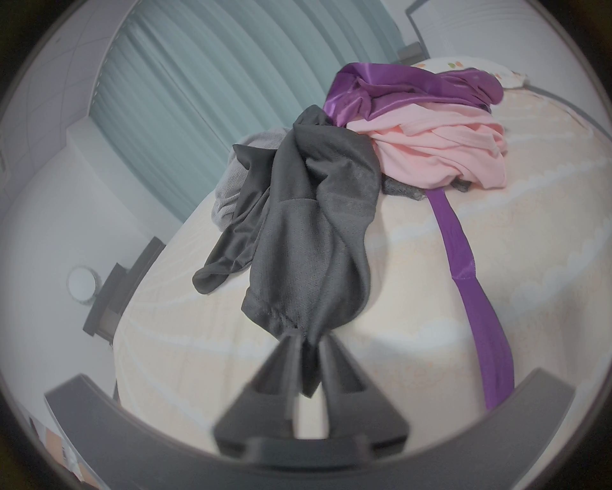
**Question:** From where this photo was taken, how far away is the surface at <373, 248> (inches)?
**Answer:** 4.8

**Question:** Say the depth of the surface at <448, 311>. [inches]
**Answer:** 2.7

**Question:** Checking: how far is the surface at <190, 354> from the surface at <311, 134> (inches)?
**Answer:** 11.7

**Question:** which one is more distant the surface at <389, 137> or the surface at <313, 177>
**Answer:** surface at <313, 177>

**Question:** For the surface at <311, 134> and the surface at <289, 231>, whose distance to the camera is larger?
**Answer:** surface at <311, 134>

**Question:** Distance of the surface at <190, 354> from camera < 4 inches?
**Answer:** No.

